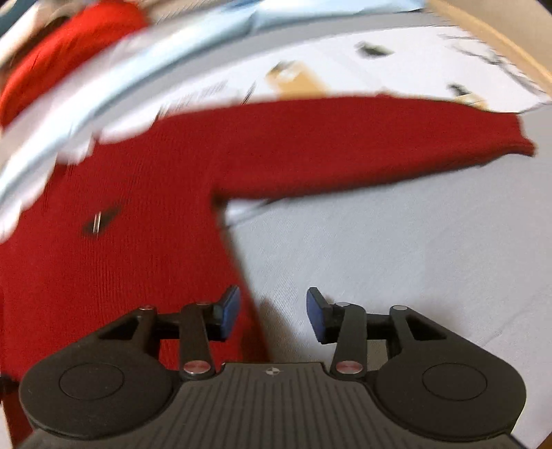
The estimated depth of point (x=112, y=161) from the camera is thirty-one centimetres.
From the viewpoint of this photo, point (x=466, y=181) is twenty-two centimetres away.
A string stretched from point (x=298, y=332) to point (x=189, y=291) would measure ten centimetres.
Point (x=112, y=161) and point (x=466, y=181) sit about forty-five centimetres from each other.
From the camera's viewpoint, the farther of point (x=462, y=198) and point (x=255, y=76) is point (x=255, y=76).
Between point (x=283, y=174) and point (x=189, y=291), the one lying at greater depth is point (x=283, y=174).
